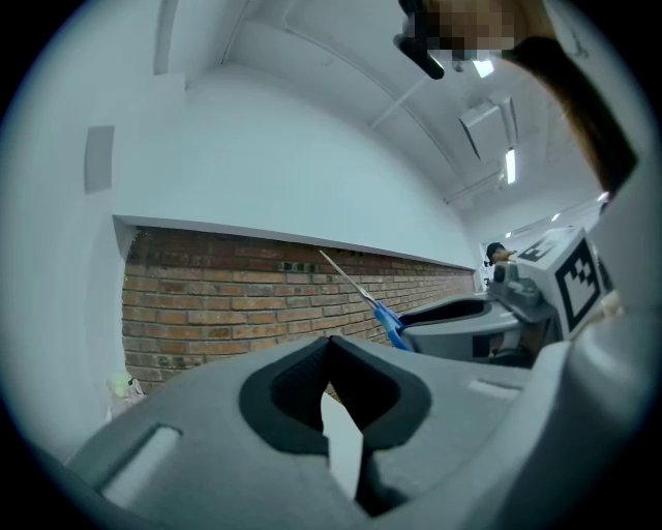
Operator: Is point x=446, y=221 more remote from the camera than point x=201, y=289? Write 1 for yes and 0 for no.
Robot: 1
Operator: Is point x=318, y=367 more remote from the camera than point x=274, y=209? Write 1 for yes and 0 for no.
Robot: 0
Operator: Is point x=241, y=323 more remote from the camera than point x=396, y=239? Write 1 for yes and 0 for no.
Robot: 0
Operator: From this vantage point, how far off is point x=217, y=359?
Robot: 0.476 m
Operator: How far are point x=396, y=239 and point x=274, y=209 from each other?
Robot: 0.890 m
